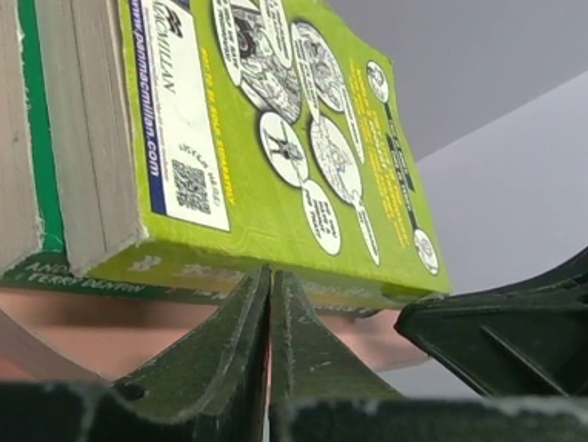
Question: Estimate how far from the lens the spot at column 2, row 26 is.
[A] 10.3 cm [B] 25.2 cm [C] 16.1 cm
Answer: C

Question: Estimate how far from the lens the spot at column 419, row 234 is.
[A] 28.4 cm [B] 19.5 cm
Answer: A

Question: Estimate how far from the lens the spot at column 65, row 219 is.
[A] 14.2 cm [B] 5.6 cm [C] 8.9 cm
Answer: A

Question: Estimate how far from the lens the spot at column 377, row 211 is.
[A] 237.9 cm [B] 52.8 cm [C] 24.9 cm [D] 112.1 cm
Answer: C

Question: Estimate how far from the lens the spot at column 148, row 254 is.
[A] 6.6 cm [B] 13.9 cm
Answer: B

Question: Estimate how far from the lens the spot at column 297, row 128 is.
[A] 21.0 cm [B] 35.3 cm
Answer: A

